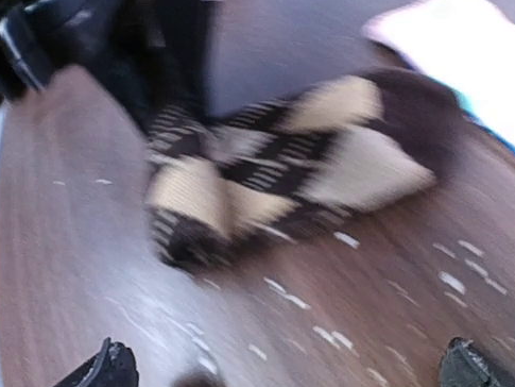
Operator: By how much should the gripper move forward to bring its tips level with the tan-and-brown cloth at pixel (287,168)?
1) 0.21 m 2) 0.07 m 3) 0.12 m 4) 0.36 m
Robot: 2
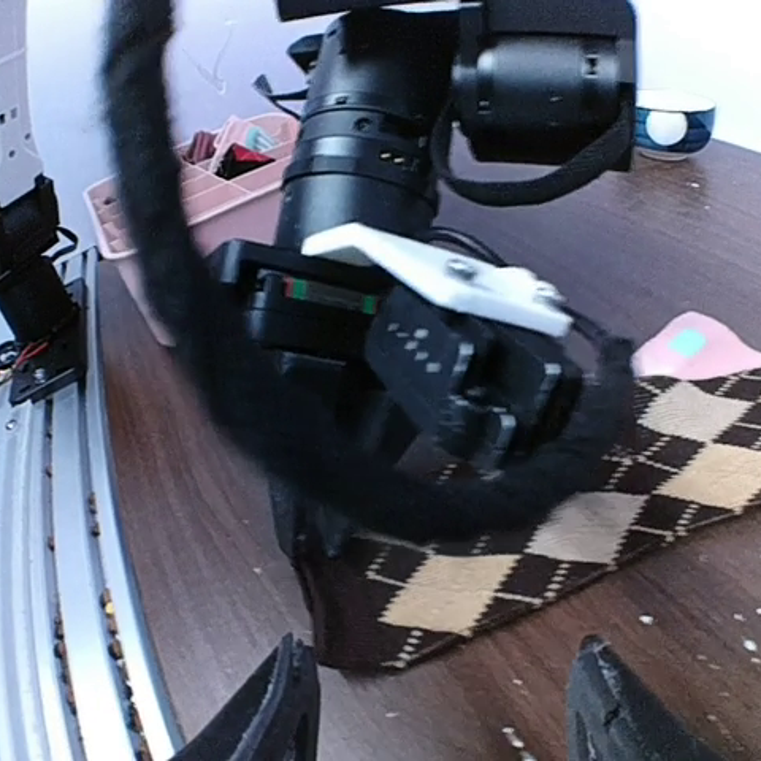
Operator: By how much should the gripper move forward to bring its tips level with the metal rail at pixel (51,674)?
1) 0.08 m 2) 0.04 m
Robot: 2
